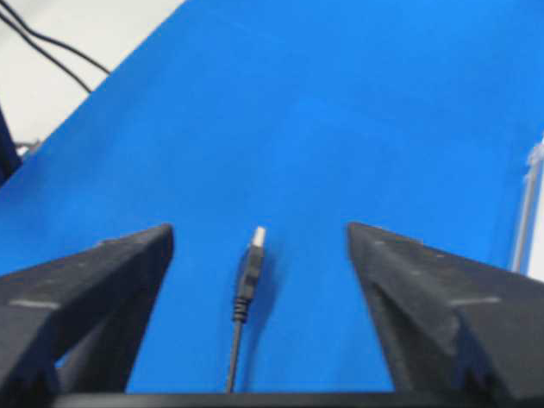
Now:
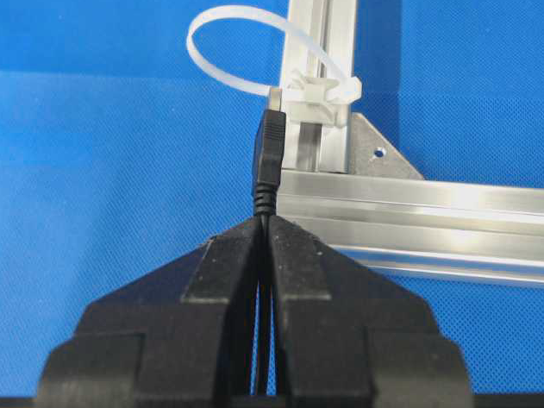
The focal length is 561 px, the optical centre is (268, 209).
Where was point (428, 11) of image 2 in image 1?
out of view
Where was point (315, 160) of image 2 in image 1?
out of view
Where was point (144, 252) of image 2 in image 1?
out of view
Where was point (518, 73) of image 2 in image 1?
out of view
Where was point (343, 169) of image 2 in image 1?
out of view
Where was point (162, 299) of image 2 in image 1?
on the gripper
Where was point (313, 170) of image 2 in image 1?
out of view
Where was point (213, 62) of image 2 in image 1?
out of view
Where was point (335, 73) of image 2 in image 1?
out of view
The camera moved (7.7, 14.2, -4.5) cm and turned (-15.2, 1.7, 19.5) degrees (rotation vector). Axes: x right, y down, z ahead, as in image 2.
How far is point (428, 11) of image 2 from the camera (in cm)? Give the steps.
In image 1: out of view, so can't triangulate
Estimated depth: about 26.9 cm
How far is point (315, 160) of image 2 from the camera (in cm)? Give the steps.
In image 1: out of view, so can't triangulate
Estimated depth: about 21.2 cm
